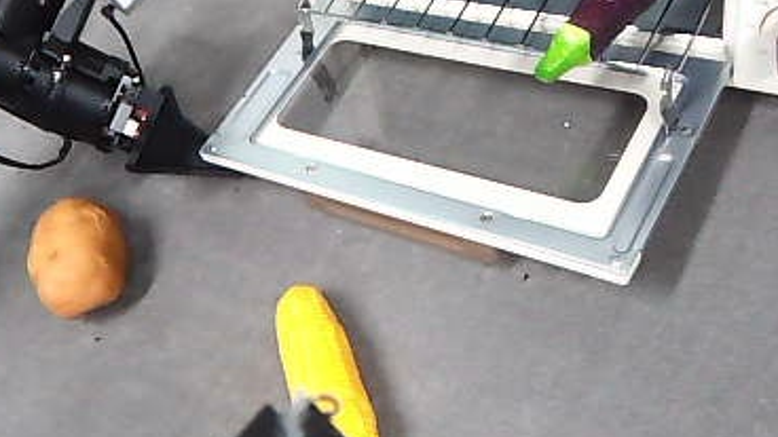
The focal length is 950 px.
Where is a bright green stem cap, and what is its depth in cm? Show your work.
Location: (569, 47)
Edge pixels: (554, 80), (582, 31)
Apparent size = sqrt((582 - 554)^2 + (80 - 31)^2) = 56 px
Physical size ≈ 3.1 cm
Distance = focal length * physical size / apparent size = 950 * 3.1 / 56 = 52.6 cm
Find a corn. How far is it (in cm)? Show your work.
Location: (322, 374)
Edge pixels: (289, 393), (355, 369)
Apparent size = sqrt((355 - 289)^2 + (393 - 369)^2) = 70 px
Physical size ≈ 3.8 cm
Distance = focal length * physical size / apparent size = 950 * 3.8 / 70 = 51.6 cm
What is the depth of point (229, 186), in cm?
67.3
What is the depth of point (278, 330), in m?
0.561
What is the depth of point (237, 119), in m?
0.642
